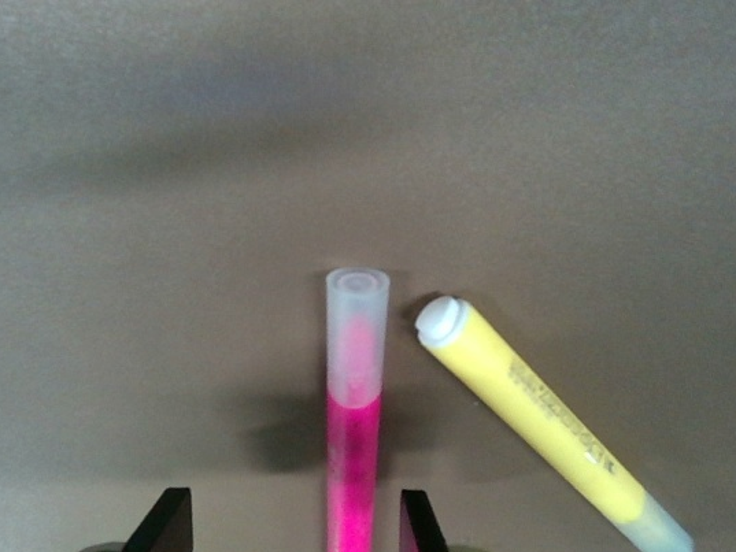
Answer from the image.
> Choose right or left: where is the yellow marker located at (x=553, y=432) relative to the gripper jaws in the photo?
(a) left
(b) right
b
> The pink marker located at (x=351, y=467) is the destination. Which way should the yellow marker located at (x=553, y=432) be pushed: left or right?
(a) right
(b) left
b
